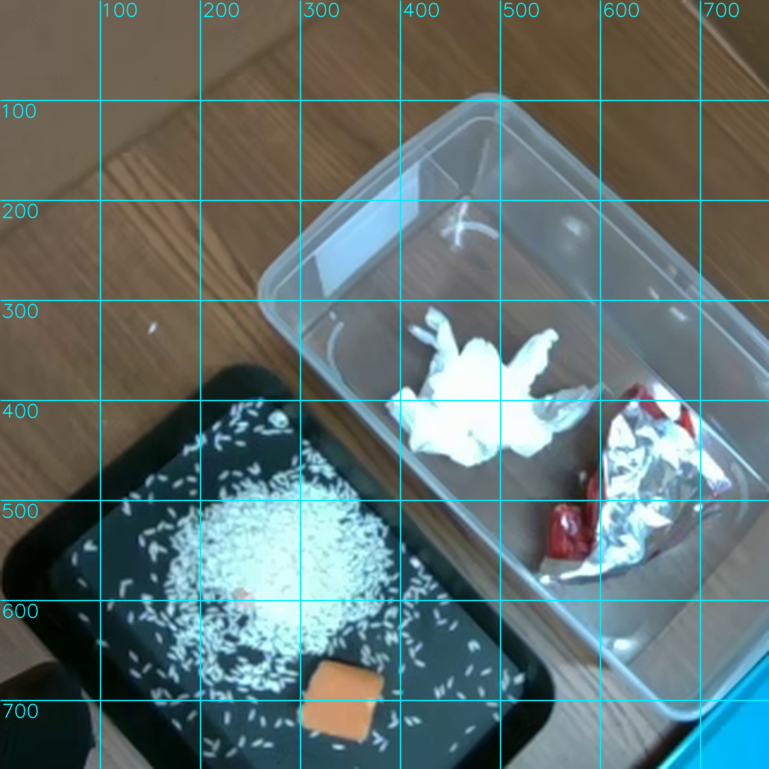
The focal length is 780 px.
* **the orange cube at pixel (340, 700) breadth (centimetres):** 3.9
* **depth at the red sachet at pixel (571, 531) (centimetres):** 44.4
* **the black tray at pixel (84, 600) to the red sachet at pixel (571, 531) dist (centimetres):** 28.4
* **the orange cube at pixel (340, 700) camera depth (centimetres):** 43.2
